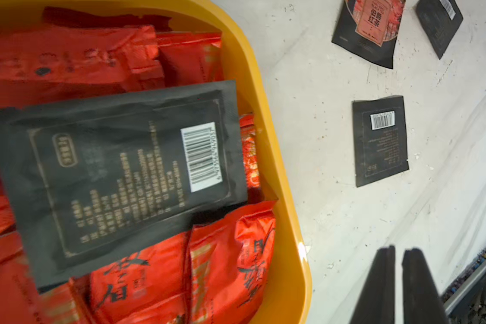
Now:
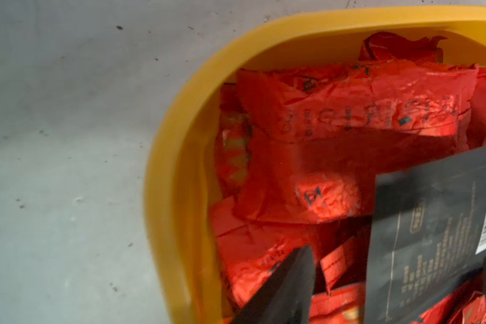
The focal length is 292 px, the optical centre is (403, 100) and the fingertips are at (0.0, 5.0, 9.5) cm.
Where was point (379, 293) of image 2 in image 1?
[40, 228]
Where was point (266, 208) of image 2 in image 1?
out of view
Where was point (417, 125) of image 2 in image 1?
[62, 75]
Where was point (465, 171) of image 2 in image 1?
[130, 111]
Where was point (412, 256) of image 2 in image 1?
[79, 190]
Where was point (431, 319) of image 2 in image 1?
[164, 262]
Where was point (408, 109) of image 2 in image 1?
[44, 61]
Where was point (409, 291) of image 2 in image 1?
[91, 226]
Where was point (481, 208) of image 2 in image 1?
[175, 147]
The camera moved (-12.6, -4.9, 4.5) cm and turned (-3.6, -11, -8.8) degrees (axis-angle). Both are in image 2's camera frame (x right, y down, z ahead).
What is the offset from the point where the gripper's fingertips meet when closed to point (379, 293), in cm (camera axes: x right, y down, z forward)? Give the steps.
In image 1: (40, 228)
Lens distortion: small
With the camera's turn undone = (40, 228) rotated by (3.6, 11, 8.8) degrees = (151, 144)
Parallax in x = 151 - 379 = -228 px
Pixels from centre = 151 - 403 = -252 px
Depth = (focal length * move right - pixels from centre * move ahead) / parallax = (292 * (-12.6) - (-252) * 4.5) / (-228) = (-3679.2 - (-1134)) / (-228) = -2545.2 / (-228) = 11.2 cm
Right of the camera: about -0.9 cm
Down from the camera: about 7.0 cm
Offset = (right, down, depth) - fingertips = (-0.9, 7.0, 11.2) - (0.0, 5.0, 9.5) = (-0.9, 2.0, 1.7) cm
Between the fingers? no
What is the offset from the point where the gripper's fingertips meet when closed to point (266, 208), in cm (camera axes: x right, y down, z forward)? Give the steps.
In image 1: out of view, so can't triangulate
Depth: about 10.8 cm
Right of the camera: about -5.0 cm
Down from the camera: about 3.7 cm
Offset = (right, down, depth) - fingertips = (-5.0, 3.7, 10.8) - (0.0, 5.0, 9.5) = (-5.0, -1.3, 1.3) cm
Between the fingers? no
